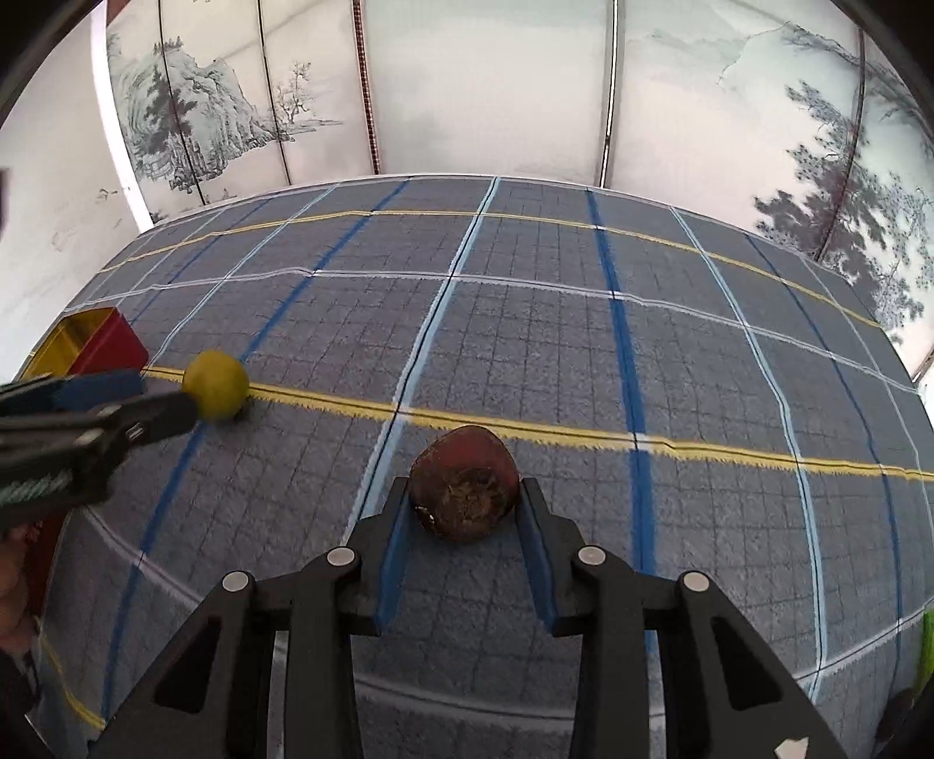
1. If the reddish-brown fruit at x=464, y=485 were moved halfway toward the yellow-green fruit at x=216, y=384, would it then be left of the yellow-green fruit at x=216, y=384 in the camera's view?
no
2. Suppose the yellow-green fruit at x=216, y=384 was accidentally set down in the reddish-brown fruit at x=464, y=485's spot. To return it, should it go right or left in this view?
left
